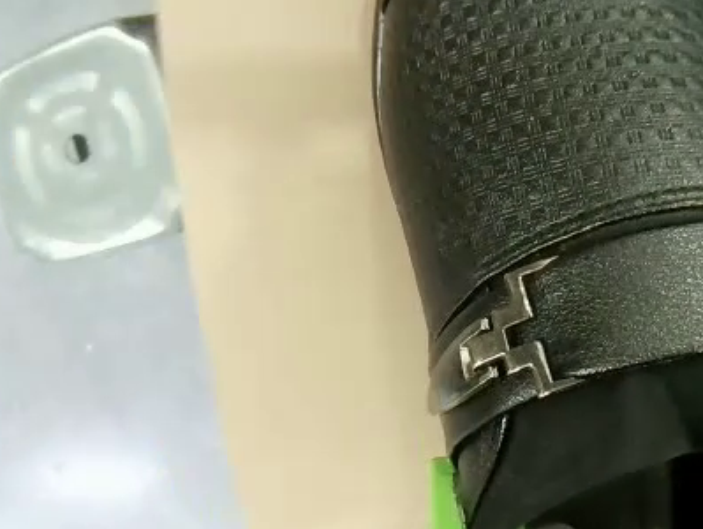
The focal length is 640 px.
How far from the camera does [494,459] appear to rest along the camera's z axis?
113 millimetres

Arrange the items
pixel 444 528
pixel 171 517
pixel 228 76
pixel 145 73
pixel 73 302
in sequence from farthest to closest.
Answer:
pixel 171 517 > pixel 73 302 > pixel 145 73 > pixel 228 76 > pixel 444 528

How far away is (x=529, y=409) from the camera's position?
10.8 cm

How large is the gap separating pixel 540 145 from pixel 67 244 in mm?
731

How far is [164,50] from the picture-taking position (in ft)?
0.638

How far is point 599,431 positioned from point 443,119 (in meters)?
0.071

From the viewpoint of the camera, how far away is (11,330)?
4.103ft

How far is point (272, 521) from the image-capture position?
247mm

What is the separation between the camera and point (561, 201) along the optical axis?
0.365 feet

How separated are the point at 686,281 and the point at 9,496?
170.0 centimetres

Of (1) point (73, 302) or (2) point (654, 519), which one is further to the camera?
(1) point (73, 302)

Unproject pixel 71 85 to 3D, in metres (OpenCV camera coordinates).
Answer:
(-0.325, -0.215, 0.681)

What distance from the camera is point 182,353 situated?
123.7 cm

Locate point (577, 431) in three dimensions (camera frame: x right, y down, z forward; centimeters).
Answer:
(3.9, 2.8, 10.3)

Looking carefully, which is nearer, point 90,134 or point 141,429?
point 90,134

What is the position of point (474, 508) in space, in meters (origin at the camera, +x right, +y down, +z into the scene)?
(0.024, 0.047, 0.117)

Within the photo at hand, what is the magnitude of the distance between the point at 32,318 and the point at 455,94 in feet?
4.318

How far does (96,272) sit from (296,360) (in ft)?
3.563

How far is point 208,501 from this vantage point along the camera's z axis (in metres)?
1.345

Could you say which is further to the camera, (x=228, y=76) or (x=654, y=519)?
(x=228, y=76)

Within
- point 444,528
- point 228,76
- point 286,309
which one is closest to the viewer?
point 444,528

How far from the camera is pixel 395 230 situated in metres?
0.208

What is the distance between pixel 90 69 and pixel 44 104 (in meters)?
0.073
